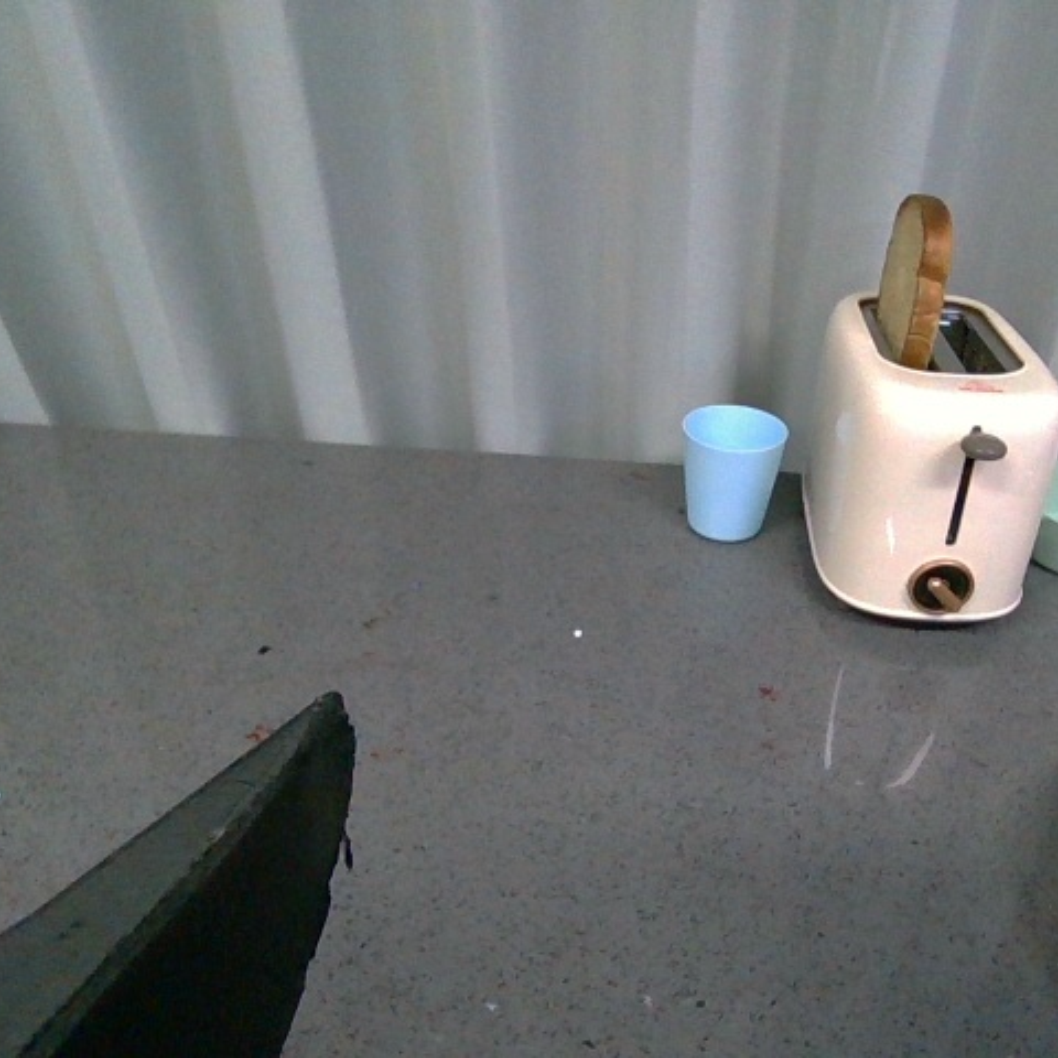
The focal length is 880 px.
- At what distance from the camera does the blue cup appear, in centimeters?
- Approximately 61.9 centimeters
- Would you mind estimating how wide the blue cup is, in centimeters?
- Approximately 6.6 centimeters
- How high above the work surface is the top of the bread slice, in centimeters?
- Approximately 24.4 centimeters
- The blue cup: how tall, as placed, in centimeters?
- Approximately 8.2 centimeters
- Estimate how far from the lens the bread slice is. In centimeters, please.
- Approximately 53.2 centimeters
